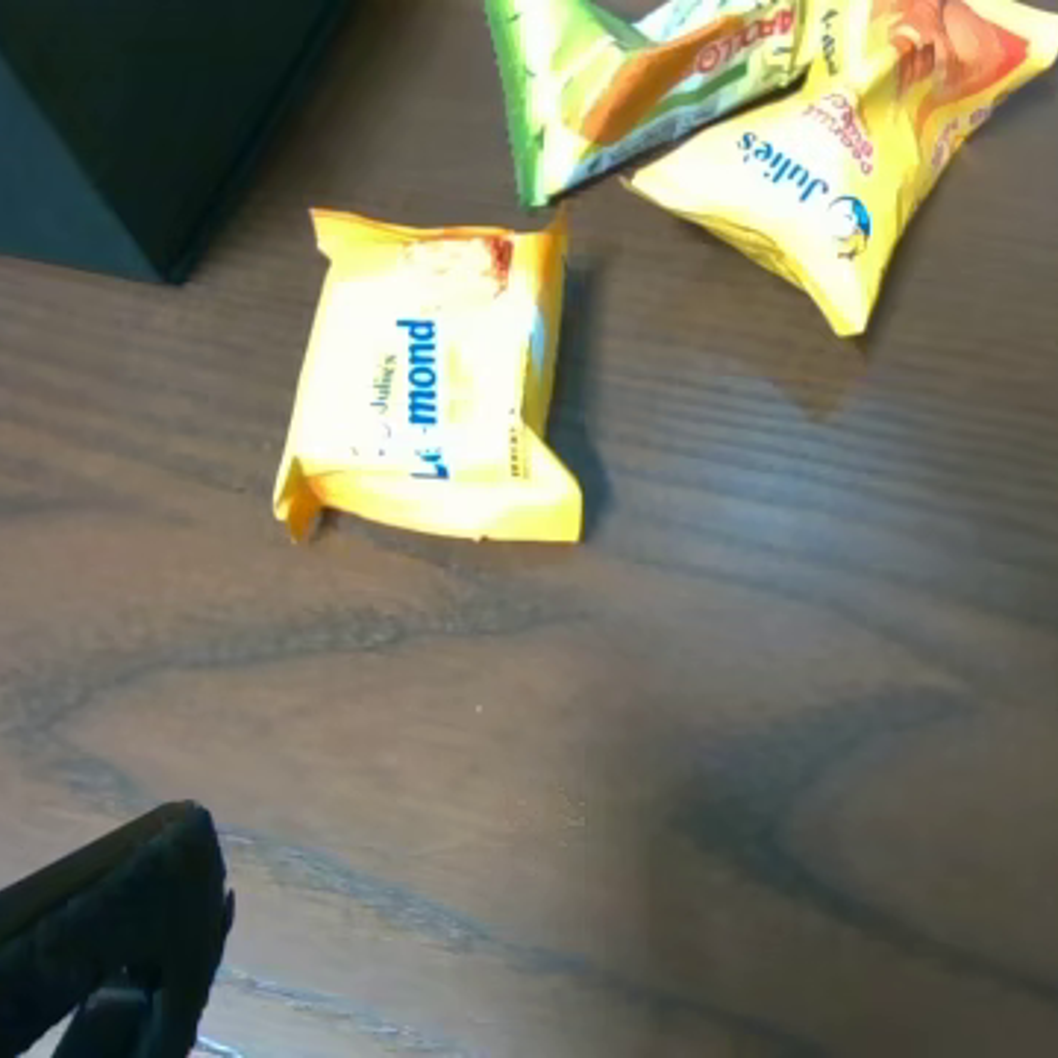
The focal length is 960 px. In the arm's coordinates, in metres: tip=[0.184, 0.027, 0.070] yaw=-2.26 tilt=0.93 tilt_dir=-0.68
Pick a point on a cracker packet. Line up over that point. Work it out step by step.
Cracker packet: at (615, 83)
Spot straight below the gripper: (671, 947)
Error right in the image ≈ -0.015 m
Error up in the image ≈ 0.187 m
Image right, in the arm's axes = (cos(yaw), sin(yaw)) = (cos(-2.26), sin(-2.26)) = (-0.636, -0.772)
Image up, in the arm's axes = (-sin(yaw), cos(yaw)) = (0.772, -0.636)
Move = error right × image right + error up × image up = -0.015 × (-0.636, -0.772) + 0.187 × (0.772, -0.636) = (0.154, -0.107) m
Target = tip + move = (0.184, 0.027) + (0.154, -0.107) = (0.338, -0.080) m
Length of the move = √(0.154² + (-0.107)²) = 0.188 m
Already lined up (within 0.02 m)? 0.188 ≥ 0.02, so no
